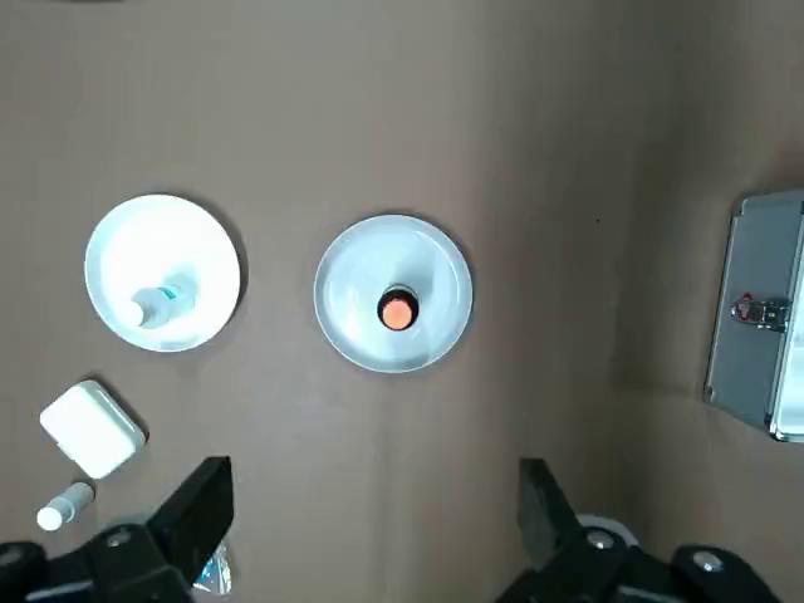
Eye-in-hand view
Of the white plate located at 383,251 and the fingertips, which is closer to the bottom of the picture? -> the fingertips
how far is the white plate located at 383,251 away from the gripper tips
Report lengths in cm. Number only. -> 43.4
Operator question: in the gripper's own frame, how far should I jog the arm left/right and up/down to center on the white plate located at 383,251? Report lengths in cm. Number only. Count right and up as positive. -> (-2.3, 6.3)
